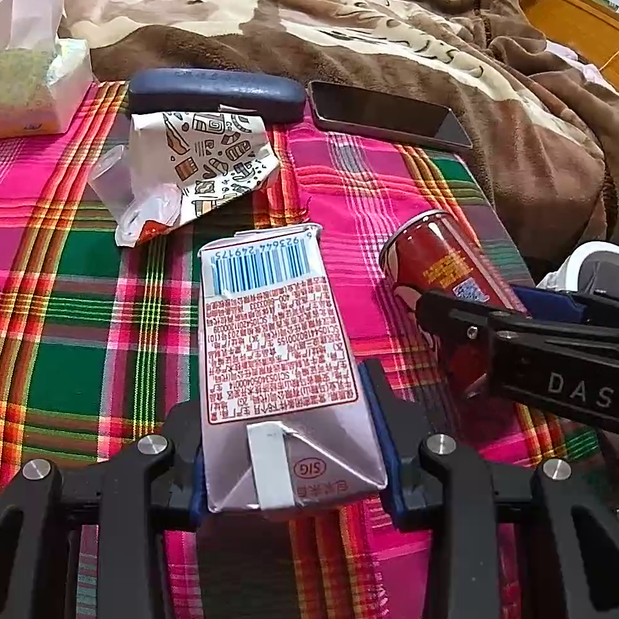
- If the picture were reflected across its vertical centre line, is the tissue pack then to the left or right of the black phone?
A: left B: right
- B
- Which way should the gripper drift, left or right, to steer clear of the tissue pack?
A: left B: right
- B
- Assuming identical actual sizes, which would cover fewer pixels: the tissue pack or the black phone?
A: the tissue pack B: the black phone
- B
- Which horizontal direction in the camera image points from the crumpled printed paper wrapper toward the black phone: left or right?
A: left B: right
- B
